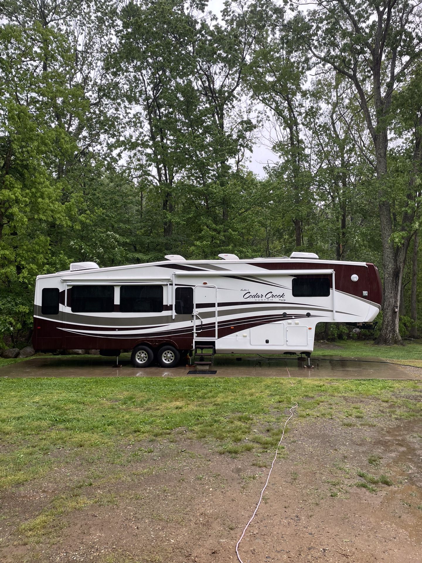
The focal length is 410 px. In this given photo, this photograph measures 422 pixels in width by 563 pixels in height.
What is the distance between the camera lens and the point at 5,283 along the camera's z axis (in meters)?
14.5

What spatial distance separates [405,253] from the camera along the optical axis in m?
20.1

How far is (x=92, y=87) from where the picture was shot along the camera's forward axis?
838 inches

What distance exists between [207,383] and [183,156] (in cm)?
1230

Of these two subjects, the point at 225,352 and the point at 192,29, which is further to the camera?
the point at 192,29

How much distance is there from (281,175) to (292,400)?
52.0 feet

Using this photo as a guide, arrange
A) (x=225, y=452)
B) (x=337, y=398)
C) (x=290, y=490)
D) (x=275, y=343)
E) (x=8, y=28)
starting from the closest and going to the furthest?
1. (x=290, y=490)
2. (x=225, y=452)
3. (x=337, y=398)
4. (x=275, y=343)
5. (x=8, y=28)

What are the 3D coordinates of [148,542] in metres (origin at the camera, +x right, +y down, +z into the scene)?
(-0.48, 2.02, 3.15)

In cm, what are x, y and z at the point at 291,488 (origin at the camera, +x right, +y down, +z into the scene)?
(79, 203, 400)

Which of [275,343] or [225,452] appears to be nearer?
[225,452]

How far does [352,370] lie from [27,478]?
8.47 m

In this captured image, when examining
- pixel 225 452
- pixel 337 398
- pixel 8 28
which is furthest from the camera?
pixel 8 28

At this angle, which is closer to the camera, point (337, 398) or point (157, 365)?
point (337, 398)

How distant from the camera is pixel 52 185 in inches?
615

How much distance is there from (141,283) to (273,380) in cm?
456

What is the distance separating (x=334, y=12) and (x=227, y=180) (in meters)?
8.97

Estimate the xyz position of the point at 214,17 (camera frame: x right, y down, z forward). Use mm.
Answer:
(154, -13216, 20453)

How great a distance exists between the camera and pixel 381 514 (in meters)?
3.54

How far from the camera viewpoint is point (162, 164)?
1984 cm

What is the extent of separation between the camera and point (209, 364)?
11523 mm

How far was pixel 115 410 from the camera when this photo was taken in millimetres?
6805

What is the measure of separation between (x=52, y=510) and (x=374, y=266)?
9.91 meters

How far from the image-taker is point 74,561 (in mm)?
2924
